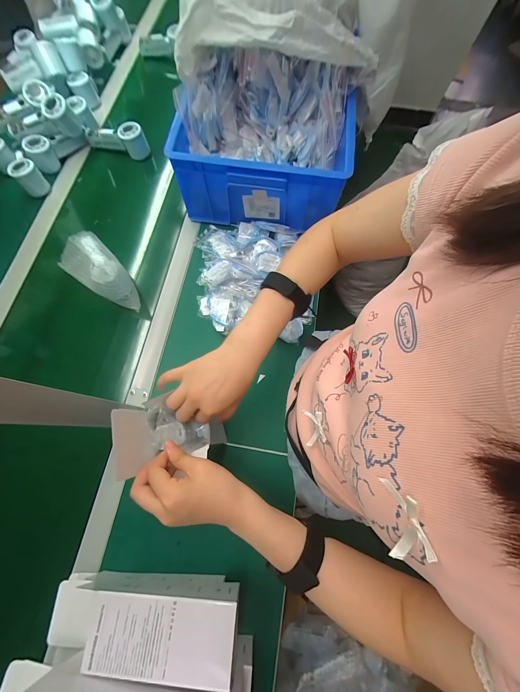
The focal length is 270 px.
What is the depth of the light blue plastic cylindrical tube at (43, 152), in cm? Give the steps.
Opposite edges: (31, 134), (51, 174)
Actual size ~ 10.9 cm
Size in pixels = sqrt((51 - 31)**2 + (174 - 134)**2) = 45 px
Depth = focal length * actual size / size in pixels = 270 * 10.9 / 45 = 65.4 cm
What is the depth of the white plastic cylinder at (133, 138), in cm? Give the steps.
Opposite edges: (124, 122), (143, 160)
Actual size ~ 10.4 cm
Size in pixels = sqrt((143 - 124)**2 + (160 - 122)**2) = 42 px
Depth = focal length * actual size / size in pixels = 270 * 10.4 / 42 = 66.9 cm
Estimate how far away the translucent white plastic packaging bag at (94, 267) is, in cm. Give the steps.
Opposite edges: (64, 245), (140, 302)
Actual size ~ 19.2 cm
Size in pixels = sqrt((140 - 64)**2 + (302 - 245)**2) = 95 px
Depth = focal length * actual size / size in pixels = 270 * 19.2 / 95 = 54.6 cm
